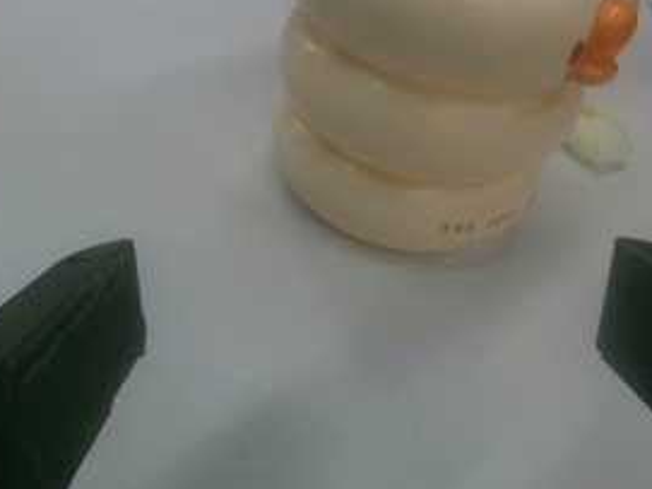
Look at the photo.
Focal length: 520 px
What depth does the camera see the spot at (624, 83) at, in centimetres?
30.3 centimetres

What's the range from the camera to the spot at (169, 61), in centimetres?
25.1 centimetres

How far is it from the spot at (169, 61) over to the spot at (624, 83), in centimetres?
25.6 centimetres

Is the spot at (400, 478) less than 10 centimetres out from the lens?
No

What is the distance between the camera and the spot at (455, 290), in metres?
0.184 metres

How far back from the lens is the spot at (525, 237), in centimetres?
20.6 centimetres

